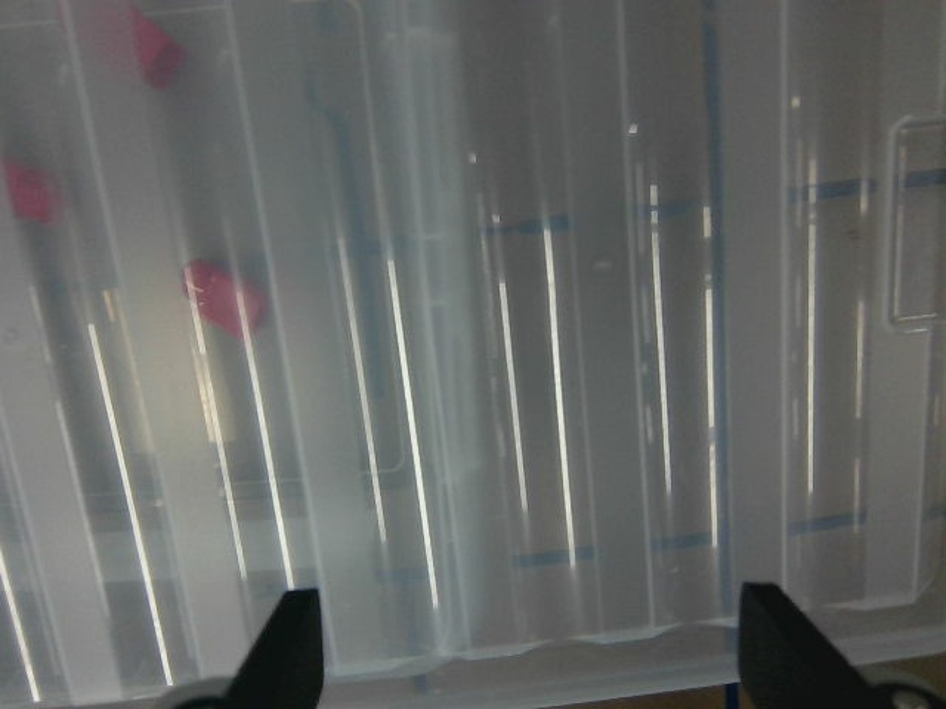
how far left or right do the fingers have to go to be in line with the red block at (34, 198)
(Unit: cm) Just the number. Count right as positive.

-19.7

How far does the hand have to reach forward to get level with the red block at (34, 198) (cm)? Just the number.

13.6

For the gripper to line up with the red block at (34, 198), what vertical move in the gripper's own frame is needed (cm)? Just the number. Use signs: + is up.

11.2

